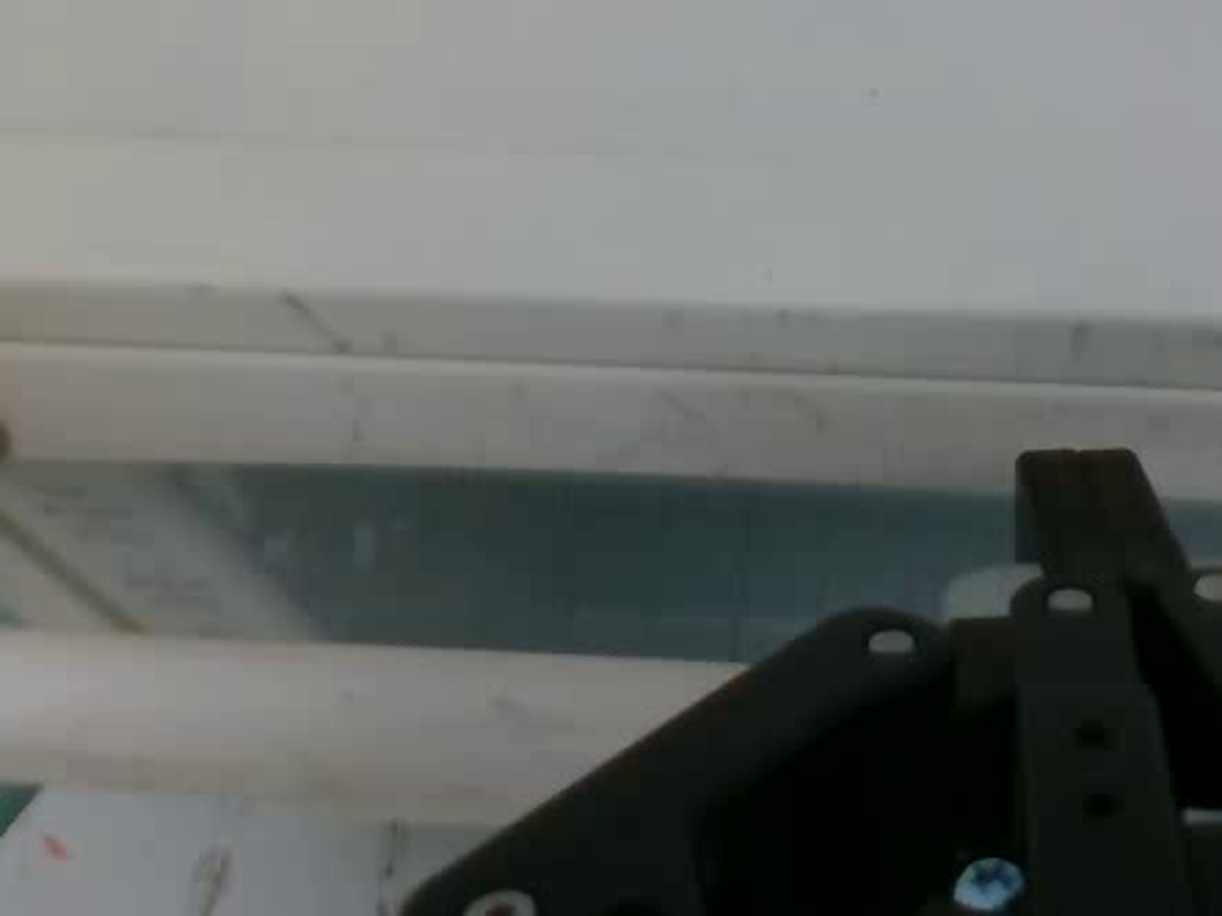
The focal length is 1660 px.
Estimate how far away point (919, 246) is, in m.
0.20
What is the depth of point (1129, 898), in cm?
10.0
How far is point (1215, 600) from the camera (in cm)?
15.0
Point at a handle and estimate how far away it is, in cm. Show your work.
Pixel: (268, 699)
Endpoints: (330, 806), (337, 647)
Apparent size = sqrt((337 - 330)**2 + (806 - 647)**2) = 159 px
Actual size ~ 1.9 cm
Depth = focal length * actual size / apparent size = 1660 * 1.9 / 159 = 19.8 cm
